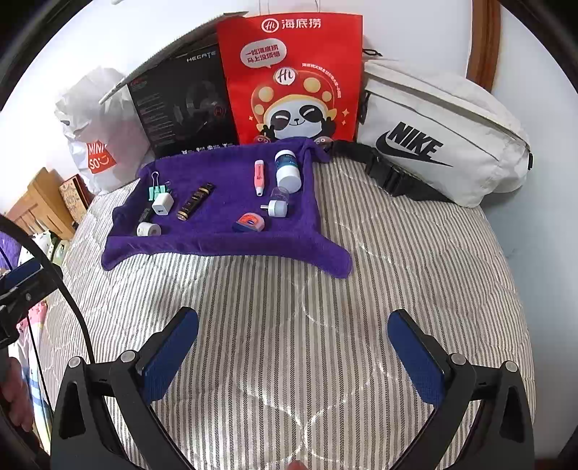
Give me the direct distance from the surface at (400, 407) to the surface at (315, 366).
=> That's roughly 10.6 centimetres.
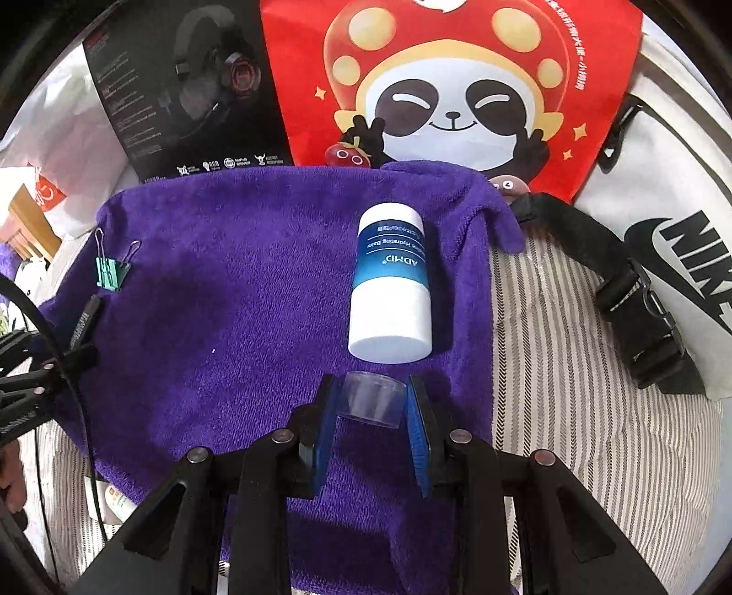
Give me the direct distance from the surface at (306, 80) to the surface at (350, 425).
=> That's roughly 19.9 centimetres.
